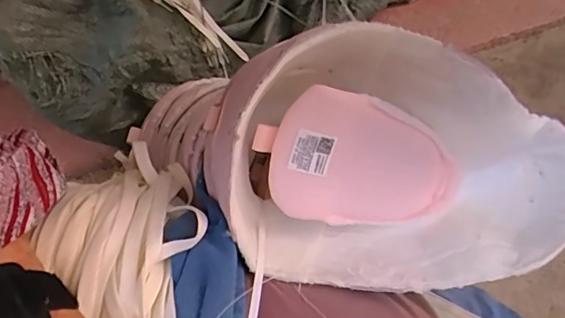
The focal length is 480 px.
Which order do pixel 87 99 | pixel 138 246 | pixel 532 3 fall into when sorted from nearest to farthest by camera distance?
pixel 138 246, pixel 87 99, pixel 532 3

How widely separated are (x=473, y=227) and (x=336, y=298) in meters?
0.093

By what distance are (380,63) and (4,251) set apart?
224 mm

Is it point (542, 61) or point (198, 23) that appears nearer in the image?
point (198, 23)

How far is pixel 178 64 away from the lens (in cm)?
63.5

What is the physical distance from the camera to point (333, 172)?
28.9cm

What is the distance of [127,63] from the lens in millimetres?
585

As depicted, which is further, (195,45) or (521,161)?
(195,45)

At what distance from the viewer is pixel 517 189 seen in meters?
0.286

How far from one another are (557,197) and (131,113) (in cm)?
54.7

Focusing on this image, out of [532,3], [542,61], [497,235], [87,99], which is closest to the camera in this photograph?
[497,235]

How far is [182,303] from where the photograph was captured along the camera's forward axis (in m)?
0.245

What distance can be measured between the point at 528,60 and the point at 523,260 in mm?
794

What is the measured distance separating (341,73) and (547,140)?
0.130 metres

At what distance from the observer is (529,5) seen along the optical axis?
1.116 meters

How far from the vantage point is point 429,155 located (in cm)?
29.1

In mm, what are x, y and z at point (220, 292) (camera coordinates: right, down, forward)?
(-32, 68, 247)

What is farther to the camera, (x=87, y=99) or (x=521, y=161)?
(x=87, y=99)

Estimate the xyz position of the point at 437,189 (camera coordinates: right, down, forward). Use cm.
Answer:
(9.4, 1.9, 29.1)

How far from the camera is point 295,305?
25.9 centimetres

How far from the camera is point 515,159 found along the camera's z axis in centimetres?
28.7

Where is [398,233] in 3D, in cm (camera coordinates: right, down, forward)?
(7.2, 4.6, 29.6)

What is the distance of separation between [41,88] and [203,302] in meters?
0.458
